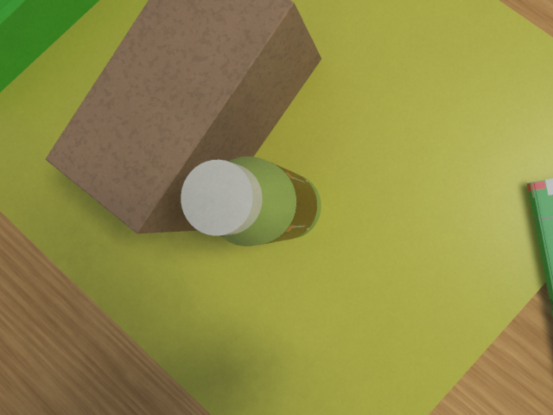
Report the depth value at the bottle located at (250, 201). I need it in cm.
Measured from the camera, the bottle located at (250, 201) is 18.9 centimetres away.
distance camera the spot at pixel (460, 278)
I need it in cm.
Looking through the camera, the spot at pixel (460, 278) is about 28.5 centimetres away.
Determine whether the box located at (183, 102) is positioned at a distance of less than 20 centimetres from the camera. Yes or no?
no
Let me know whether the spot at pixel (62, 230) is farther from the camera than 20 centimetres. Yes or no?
yes
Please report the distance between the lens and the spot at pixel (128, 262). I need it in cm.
The spot at pixel (128, 262) has a depth from the camera of 34.1 centimetres.
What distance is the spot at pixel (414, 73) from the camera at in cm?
The camera is separated from the spot at pixel (414, 73) by 29.5 centimetres.
